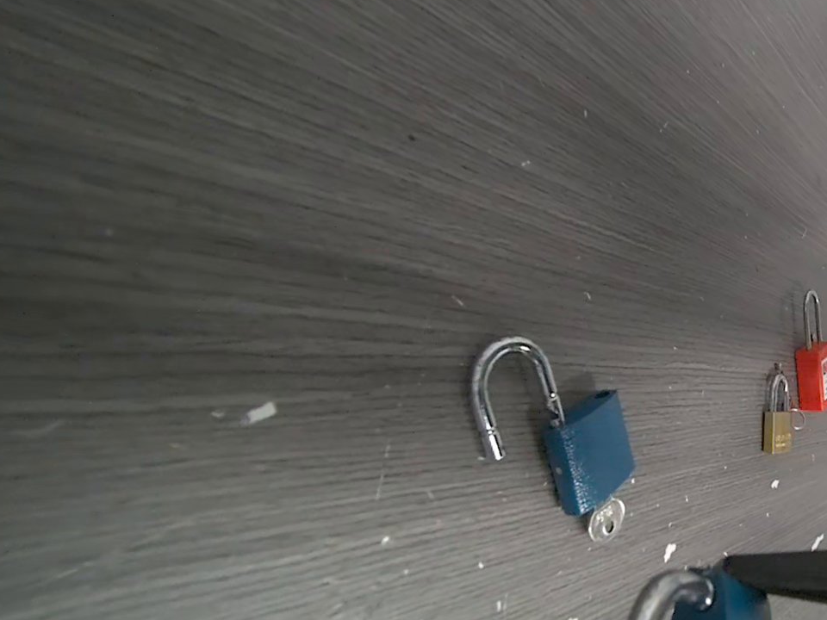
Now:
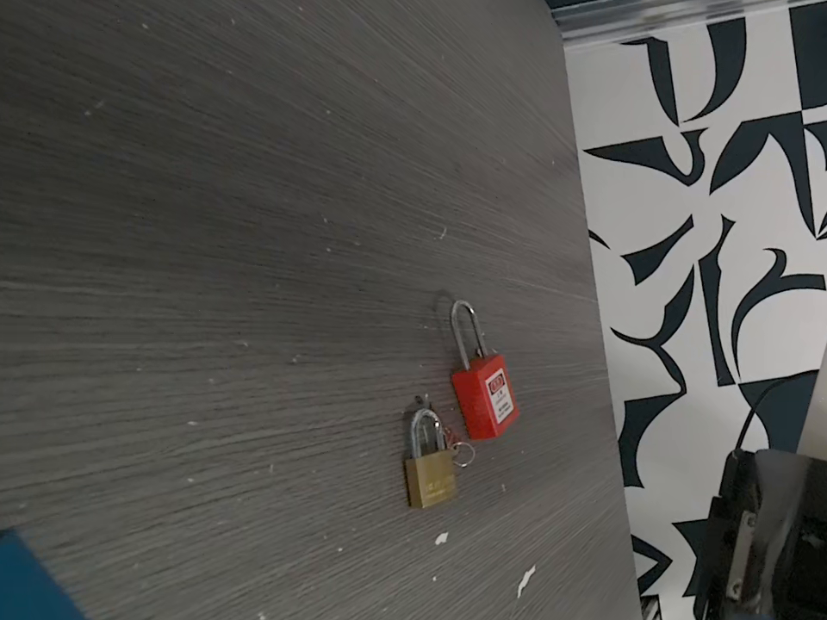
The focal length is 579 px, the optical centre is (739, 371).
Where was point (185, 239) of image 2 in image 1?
[686, 219]
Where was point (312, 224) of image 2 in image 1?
[740, 216]
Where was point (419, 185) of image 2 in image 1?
[796, 192]
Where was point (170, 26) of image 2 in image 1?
[696, 70]
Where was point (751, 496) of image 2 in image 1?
moved
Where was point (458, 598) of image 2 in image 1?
[777, 538]
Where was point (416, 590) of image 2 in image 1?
[757, 519]
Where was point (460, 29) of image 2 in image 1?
out of view
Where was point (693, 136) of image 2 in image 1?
out of view
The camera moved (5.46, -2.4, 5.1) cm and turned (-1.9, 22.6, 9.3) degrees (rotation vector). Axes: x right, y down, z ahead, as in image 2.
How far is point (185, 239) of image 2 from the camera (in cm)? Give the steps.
Match in image 1: (686, 219)
Lens distortion: small, but non-square pixels can throw off triangulation
Depth by eye ≈ 22.0 cm
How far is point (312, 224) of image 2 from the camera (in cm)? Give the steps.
Match in image 1: (740, 216)
Lens distortion: small, but non-square pixels can throw off triangulation
Depth by eye ≈ 28.4 cm
